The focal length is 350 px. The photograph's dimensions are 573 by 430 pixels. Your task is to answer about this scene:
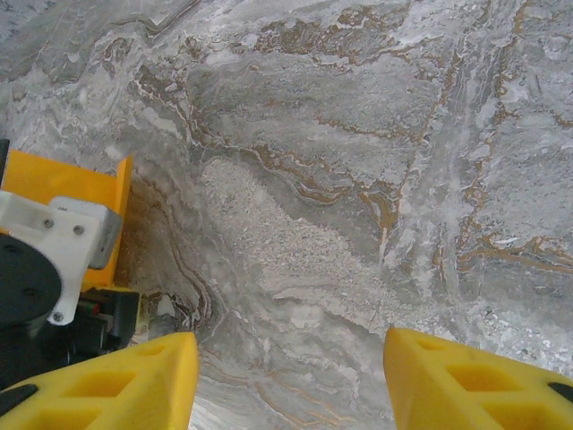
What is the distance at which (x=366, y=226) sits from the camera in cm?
21.8

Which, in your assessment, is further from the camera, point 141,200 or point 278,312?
point 141,200

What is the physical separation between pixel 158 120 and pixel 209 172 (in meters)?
0.094

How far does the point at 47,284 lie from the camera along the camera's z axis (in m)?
0.146

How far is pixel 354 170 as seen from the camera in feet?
0.746

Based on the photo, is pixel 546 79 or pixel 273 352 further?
pixel 273 352

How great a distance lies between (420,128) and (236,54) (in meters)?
0.173

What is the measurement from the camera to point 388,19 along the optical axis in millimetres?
231

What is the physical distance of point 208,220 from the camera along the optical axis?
0.285 metres

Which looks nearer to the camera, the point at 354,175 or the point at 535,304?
the point at 535,304

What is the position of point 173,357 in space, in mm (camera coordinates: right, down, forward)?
(-25, 32, 77)

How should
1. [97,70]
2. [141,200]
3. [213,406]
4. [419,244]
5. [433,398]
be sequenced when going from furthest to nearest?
1. [97,70]
2. [141,200]
3. [213,406]
4. [419,244]
5. [433,398]

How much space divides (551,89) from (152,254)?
30.7 centimetres

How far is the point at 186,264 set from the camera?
290 mm

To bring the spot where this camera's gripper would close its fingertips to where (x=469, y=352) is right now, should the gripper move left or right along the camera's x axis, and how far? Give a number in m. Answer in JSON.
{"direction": "right", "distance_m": 0.038}

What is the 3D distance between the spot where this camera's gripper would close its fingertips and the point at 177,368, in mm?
30

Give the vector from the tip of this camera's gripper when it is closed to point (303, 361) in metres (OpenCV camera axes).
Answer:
(0.009, 0.059, 0.133)

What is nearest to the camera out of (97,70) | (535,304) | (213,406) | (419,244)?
(535,304)

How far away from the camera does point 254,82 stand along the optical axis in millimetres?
282

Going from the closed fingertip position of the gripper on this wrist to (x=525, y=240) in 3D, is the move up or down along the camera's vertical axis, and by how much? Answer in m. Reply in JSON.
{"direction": "up", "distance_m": 0.023}

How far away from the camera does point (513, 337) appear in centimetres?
17.2

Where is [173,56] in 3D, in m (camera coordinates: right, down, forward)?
(-0.112, -0.155, 0.340)

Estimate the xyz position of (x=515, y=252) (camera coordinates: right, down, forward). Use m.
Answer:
(0.116, 0.019, 0.177)

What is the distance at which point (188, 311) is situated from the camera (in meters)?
0.282

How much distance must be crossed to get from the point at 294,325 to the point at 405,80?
0.174 m

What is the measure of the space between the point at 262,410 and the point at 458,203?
0.601ft

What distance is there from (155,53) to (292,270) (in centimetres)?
27.3
